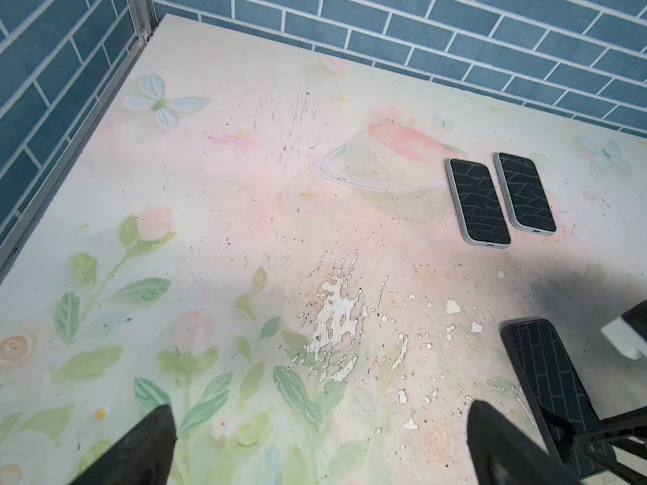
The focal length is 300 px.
1. How far must the fingertips go to be at the phone at (x=483, y=225)?
A) 42.8 centimeters B) 86.8 centimeters C) 175.8 centimeters D) 21.1 centimeters
A
